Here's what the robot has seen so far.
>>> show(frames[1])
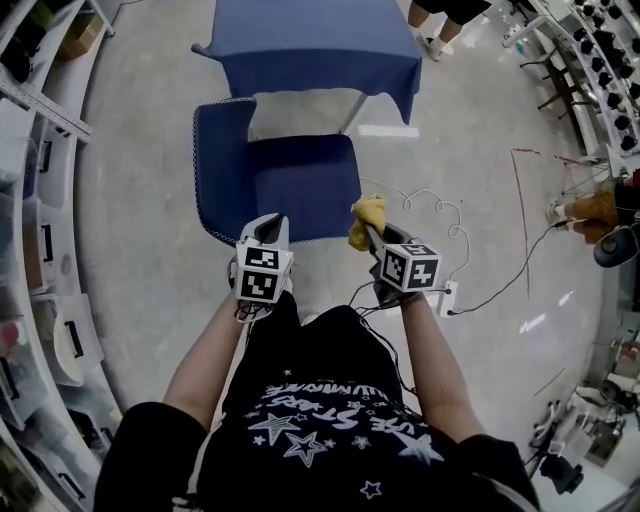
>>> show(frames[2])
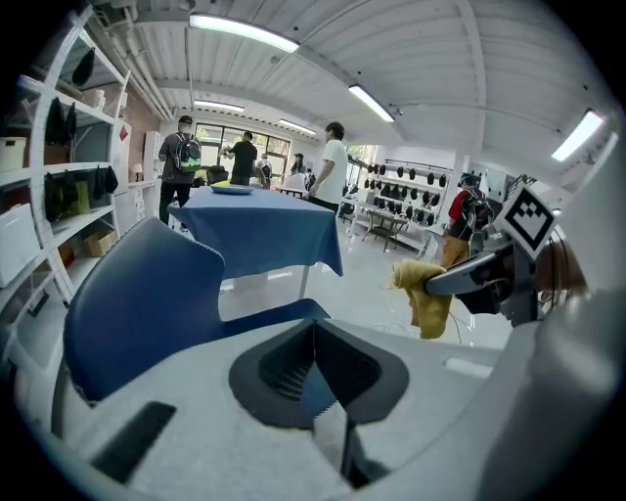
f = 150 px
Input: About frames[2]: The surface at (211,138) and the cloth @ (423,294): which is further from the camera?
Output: the surface at (211,138)
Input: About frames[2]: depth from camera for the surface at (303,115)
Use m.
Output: 3.38 meters
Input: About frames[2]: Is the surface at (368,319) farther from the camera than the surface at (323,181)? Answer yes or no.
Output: no
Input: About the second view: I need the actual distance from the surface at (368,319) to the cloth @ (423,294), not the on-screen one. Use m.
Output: 1.11 meters
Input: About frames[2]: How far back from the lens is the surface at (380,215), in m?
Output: 2.79 meters
